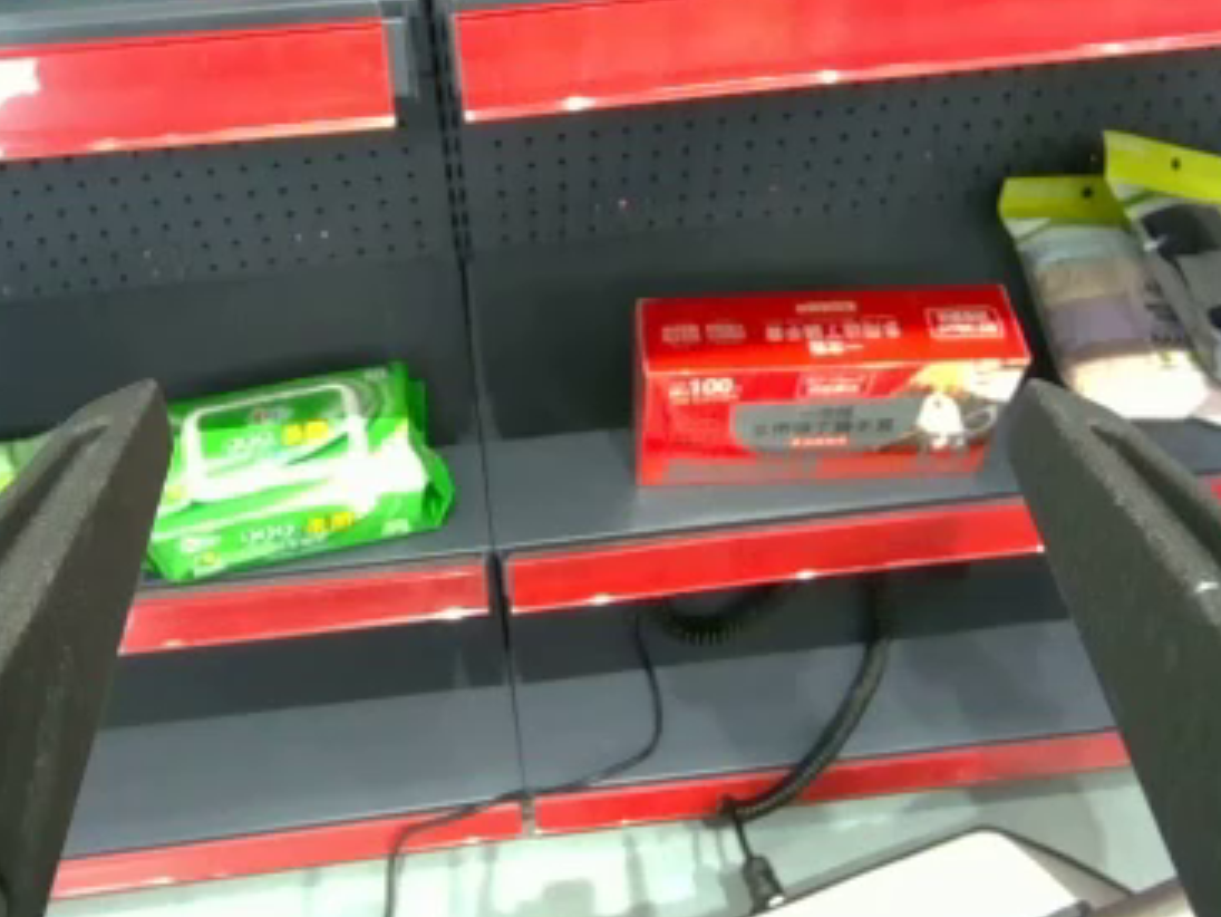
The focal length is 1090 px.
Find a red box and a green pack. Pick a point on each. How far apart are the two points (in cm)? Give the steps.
Red box: at (831, 376), depth ≈ 59.3 cm
Green pack: at (296, 463), depth ≈ 60.7 cm
Offset in the image plane ≈ 29.9 cm
Depth offset = 60.7 − 59.3 = 1.4 cm
Straight-line distance = √(offset in the image plane² + depth offset²) = √(29.9² + 1.4²) = 29.9 cm
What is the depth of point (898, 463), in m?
0.650
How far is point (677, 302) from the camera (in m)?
0.616
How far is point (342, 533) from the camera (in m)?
0.623
